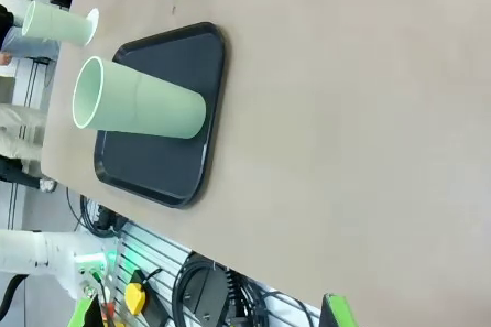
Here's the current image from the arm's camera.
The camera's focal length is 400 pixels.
Q1. Which way should the paper cup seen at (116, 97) slide to get farther from the centre of the photo, right or left?
A1. Left

Q2. Does the paper cup appear somewhere other than left of the photo's centre?
A2. No

